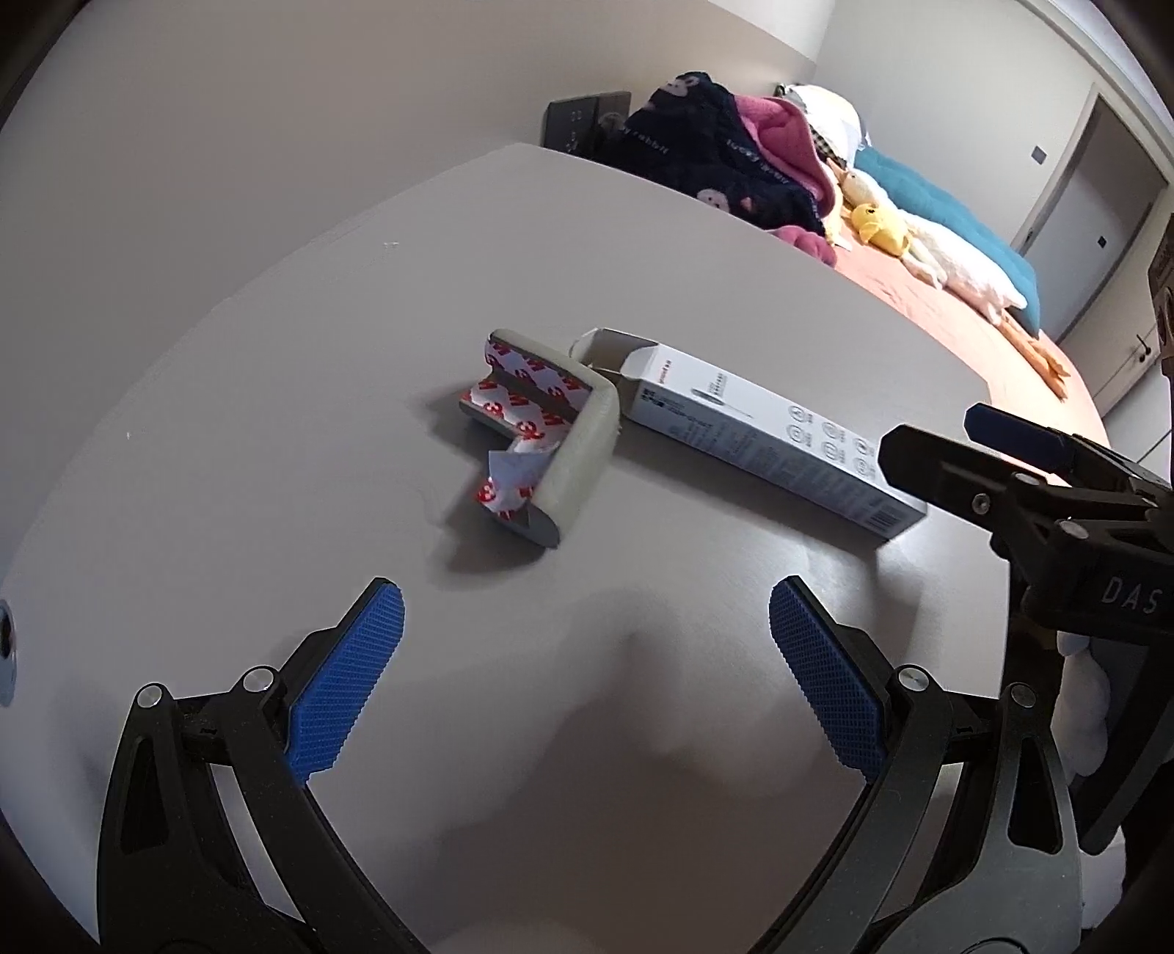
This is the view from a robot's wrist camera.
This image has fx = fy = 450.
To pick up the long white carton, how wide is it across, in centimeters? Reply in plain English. It's about 3.4 centimeters across.
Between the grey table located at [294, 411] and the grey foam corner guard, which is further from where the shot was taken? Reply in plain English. The grey table is the farther one.
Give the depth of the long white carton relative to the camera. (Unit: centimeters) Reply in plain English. Roughly 16.9 centimeters.
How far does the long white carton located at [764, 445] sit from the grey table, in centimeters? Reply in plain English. About 20.0 centimeters apart.
